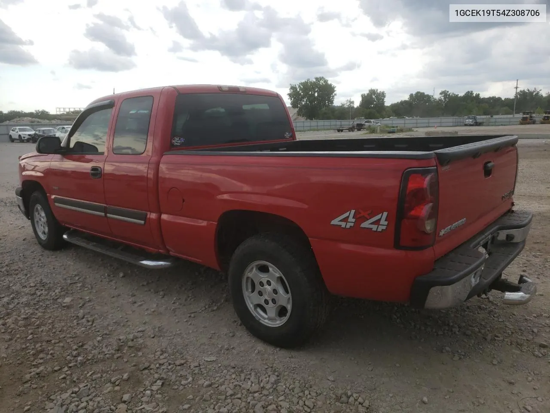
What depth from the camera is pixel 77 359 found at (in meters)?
3.09

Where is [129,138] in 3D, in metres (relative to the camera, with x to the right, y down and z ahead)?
(-1.37, -0.64, 4.03)

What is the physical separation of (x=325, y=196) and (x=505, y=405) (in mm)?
1595

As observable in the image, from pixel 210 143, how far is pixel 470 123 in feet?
206

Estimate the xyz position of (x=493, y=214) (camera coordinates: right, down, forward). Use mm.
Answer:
(1710, 59, 3332)

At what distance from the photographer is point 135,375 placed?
2902 mm

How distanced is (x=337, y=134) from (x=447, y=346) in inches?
1676

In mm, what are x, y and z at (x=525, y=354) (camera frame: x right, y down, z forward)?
(1737, 1025, 2961)

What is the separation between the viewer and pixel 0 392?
277cm

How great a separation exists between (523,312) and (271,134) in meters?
2.95

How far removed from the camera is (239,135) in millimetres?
4371

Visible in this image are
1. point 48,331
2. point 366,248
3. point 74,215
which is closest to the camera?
point 366,248

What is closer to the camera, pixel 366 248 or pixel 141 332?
pixel 366 248

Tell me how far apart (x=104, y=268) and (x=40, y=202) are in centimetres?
142

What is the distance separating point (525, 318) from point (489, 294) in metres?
0.46

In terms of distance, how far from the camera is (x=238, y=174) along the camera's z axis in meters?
3.05

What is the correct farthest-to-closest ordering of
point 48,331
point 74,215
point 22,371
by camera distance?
point 74,215
point 48,331
point 22,371

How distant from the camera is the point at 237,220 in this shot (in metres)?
3.44

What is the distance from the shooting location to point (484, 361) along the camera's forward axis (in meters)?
2.90

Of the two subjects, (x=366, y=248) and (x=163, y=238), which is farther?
(x=163, y=238)

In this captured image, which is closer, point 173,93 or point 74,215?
point 173,93

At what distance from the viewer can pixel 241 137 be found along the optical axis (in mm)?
4395

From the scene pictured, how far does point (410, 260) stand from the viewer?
2410 mm
